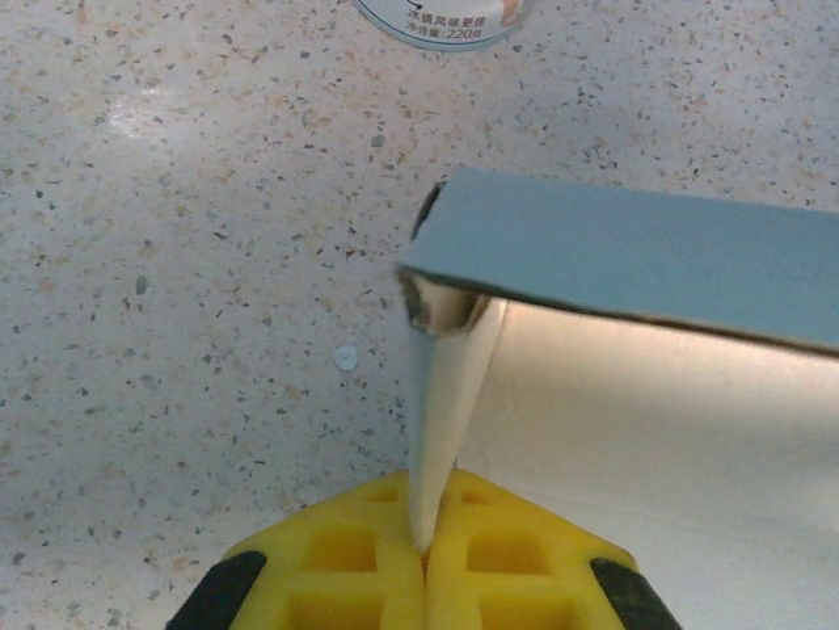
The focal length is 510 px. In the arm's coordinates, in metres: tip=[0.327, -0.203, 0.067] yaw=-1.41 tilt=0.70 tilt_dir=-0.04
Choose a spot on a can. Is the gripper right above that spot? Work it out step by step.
Can: pixel (435, 25)
Going straight down, the gripper lands at: (395, 473)
Gap right in the picture ≈ 0.010 m
Gap up in the picture ≈ 0.141 m
Picture right, in the arm's axes = (cos(yaw), sin(yaw)) = (cos(-1.41), sin(-1.41)) = (0.160, -0.987)
Picture up, in the arm's axes = (-sin(yaw), cos(yaw)) = (0.987, 0.160)
Move = gap right * picture right + gap up * picture up = 0.010 * (0.160, -0.987) + 0.141 * (0.987, 0.160) = (0.141, 0.013) m
Goal = tip + move = (0.327, -0.203) + (0.141, 0.013) = (0.468, -0.190) m
Distance to move = sqrt(0.141^2 + 0.013^2) = 0.142 m
Lined up (within 0.02 m)? 0.142 >= 0.02, so no
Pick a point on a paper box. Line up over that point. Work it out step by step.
Paper box: pixel (688, 429)
Going straight down, the gripper lands at: (395, 473)
Gap right in the picture ≈ 0.071 m
Gap up in the picture ≈ 0.013 m
Picture right, in the arm's axes = (cos(yaw), sin(yaw)) = (cos(-1.41), sin(-1.41)) = (0.160, -0.987)
Picture up, in the arm's axes = (-sin(yaw), cos(yaw)) = (0.987, 0.160)
Move = gap right * picture right + gap up * picture up = 0.071 * (0.160, -0.987) + 0.013 * (0.987, 0.160) = (0.024, -0.068) m
Goal = tip + move = (0.327, -0.203) + (0.024, -0.068) = (0.351, -0.271) m
Distance to move = sqrt(0.024^2 + (-0.068)^2) = 0.072 m
Lined up already (within 0.02 m)? 0.072 >= 0.02, so no
